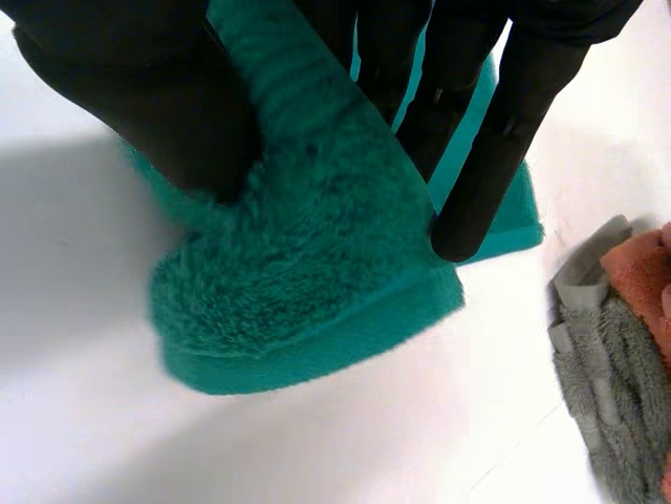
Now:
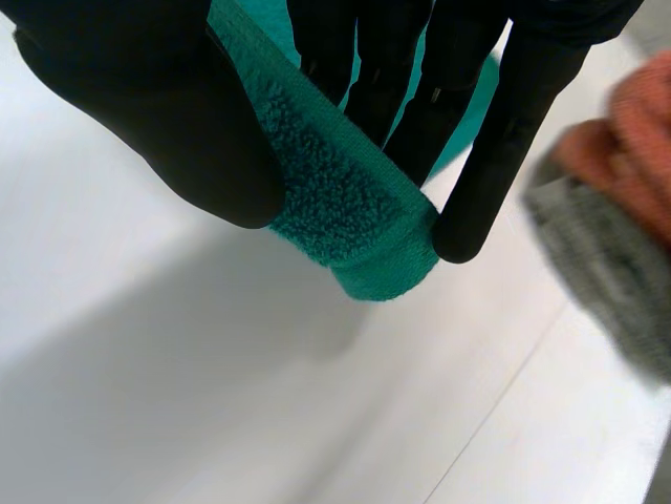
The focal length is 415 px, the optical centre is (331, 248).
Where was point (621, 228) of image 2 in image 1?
[639, 357]
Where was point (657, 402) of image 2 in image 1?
out of view
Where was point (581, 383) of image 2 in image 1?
[546, 489]
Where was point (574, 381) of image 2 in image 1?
[540, 485]
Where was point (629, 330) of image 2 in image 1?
[610, 451]
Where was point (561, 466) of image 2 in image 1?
out of view
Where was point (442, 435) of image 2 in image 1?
out of view
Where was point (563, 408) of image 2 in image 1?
out of view
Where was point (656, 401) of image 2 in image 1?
out of view
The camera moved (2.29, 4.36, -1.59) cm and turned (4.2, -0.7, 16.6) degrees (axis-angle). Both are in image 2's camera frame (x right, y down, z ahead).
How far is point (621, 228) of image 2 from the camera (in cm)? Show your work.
Same point in image 1: (639, 357)
Lens distortion: small
With the camera's turn undone = (639, 357) rotated by (-4.2, 0.7, -16.6) degrees = (675, 294)
Parallax in y = 294 − 228 = 66 px
Pixels from centre = 294 − 248 = 46 px
Depth = (focal length × move down − pixels from centre × move ahead) ÷ parallax = (415 × 4.36 − 46 × (-1.59)) ÷ 66 = (1809.4 − (-73.14)) ÷ 66 = 1882.54 ÷ 66 = 28.5 cm
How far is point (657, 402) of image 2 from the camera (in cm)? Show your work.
Same point in image 1: out of view, so can't triangulate
Depth ≈ 32.2 cm
